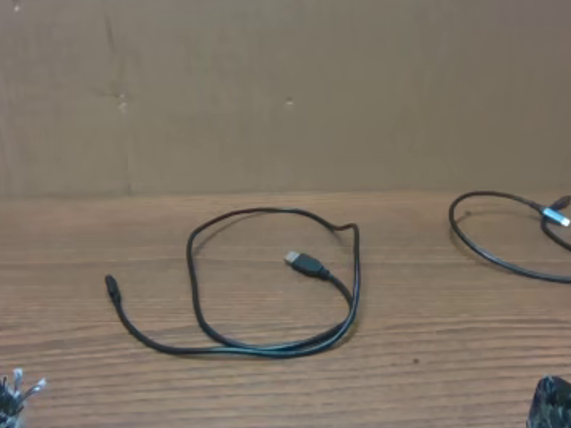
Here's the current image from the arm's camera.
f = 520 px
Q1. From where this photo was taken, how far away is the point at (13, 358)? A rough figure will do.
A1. 374 mm.

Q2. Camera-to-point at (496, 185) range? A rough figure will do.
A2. 641 mm.

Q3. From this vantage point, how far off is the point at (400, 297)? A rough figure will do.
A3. 439 mm.

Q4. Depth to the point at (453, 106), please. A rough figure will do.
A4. 600 mm.

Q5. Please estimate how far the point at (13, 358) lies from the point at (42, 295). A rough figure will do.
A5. 80 mm.

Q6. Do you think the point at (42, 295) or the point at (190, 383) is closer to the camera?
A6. The point at (190, 383).

